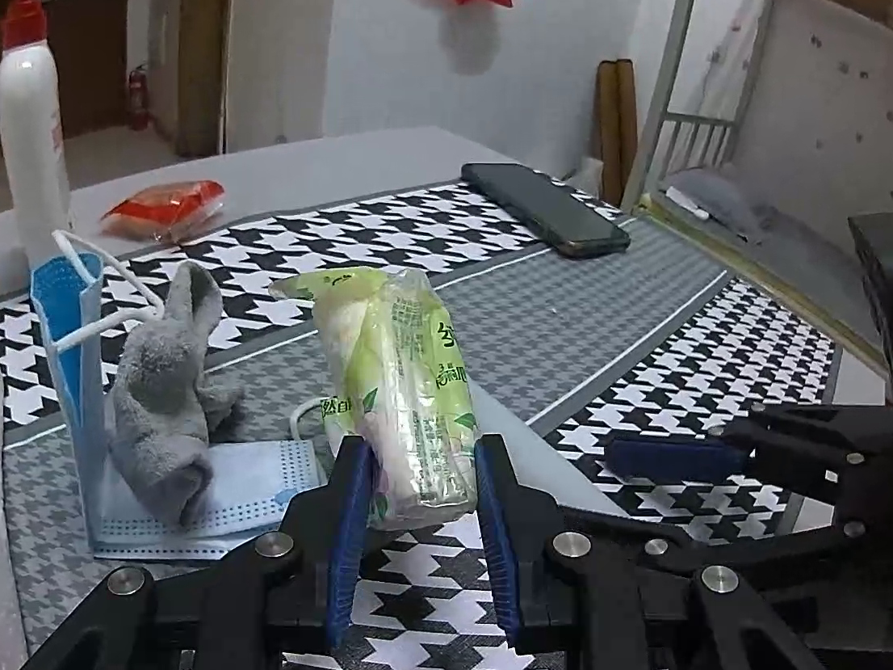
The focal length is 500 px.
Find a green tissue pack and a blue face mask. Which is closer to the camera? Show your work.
Green tissue pack: at (400, 382), depth: about 12.8 cm
Blue face mask: at (258, 484), depth: about 15.8 cm
Depths: 12.8 < 15.8
Closer to the camera: green tissue pack
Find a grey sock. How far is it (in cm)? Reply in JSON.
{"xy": [171, 398], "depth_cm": 13.1}
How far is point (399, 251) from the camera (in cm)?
32.8
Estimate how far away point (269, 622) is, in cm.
6.3
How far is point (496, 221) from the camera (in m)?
0.39
